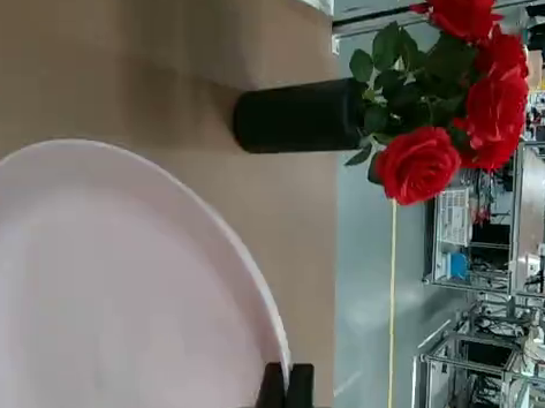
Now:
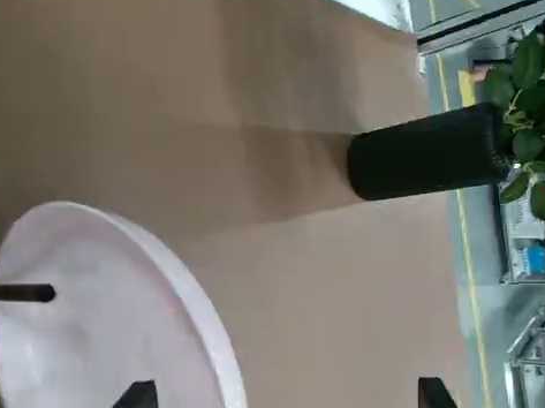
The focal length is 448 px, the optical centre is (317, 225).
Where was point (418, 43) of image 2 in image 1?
[333, 25]
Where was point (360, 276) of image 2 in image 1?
[230, 217]
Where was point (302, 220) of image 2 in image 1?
[175, 153]
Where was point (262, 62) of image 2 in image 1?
[156, 4]
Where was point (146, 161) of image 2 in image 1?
[14, 61]
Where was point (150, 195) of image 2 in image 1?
[14, 91]
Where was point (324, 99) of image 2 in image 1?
[219, 52]
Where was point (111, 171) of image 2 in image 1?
out of view
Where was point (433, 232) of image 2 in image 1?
[320, 199]
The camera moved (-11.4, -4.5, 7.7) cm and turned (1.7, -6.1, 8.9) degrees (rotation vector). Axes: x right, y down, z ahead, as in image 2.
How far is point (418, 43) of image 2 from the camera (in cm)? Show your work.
Same point in image 1: (333, 25)
Lens distortion: small
With the camera's turn undone = (333, 25) rotated by (-1.7, 6.1, -8.9) degrees = (350, 36)
Shift in x = 350 − 418 = -68 px
Pixels from centre = 350 − 317 = 33 px
Depth = (focal length × move right − pixels from centre × move ahead) / shift = (448 × (-11.4) − 33 × 7.7) / (-68) = (-5107.2 − 254.1) / (-68) = -5361.3 / (-68) = 78.8 cm
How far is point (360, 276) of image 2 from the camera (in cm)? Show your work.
Same point in image 1: (230, 217)
Lens distortion: small
With the camera's turn undone = (230, 217) rotated by (-1.7, 6.1, -8.9) degrees = (279, 240)
Shift in x = 279 − 360 = -81 px
Pixels from centre = 279 − 317 = -38 px
Depth = (focal length × move right − pixels from centre × move ahead) / shift = (448 × (-11.4) − (-38) × 7.7) / (-81) = (-5107.2 − (-292.6)) / (-81) = -4814.6 / (-81) = 59.4 cm
